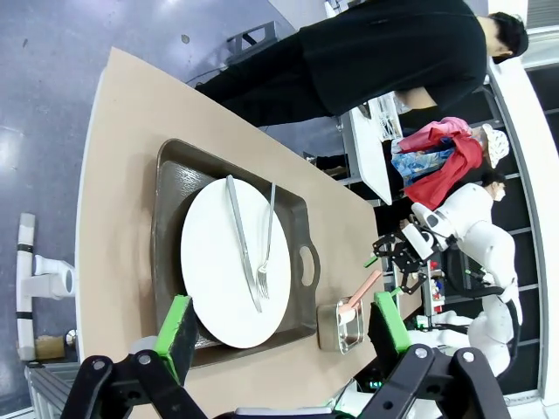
<question>Which is closer to where the photo was taken from, the spot at pixel column 442, row 52 or the spot at pixel column 389, row 359?
[1] the spot at pixel column 389, row 359
[2] the spot at pixel column 442, row 52</question>
<answer>[1] the spot at pixel column 389, row 359</answer>
<question>Compare the depth of the spot at pixel column 122, row 102 and the spot at pixel column 509, row 154. Which is farther?
[1] the spot at pixel column 122, row 102
[2] the spot at pixel column 509, row 154</question>
<answer>[2] the spot at pixel column 509, row 154</answer>
<question>Depth order question: does the spot at pixel column 439, row 188 come after the spot at pixel column 500, row 230 going away from the camera?
[1] Yes
[2] No</question>
<answer>[1] Yes</answer>
<question>Range to the spot at pixel column 404, row 181?
[1] 32.7 inches
[2] 79.5 inches
[3] 51.0 inches
[4] 123.9 inches</question>
<answer>[2] 79.5 inches</answer>
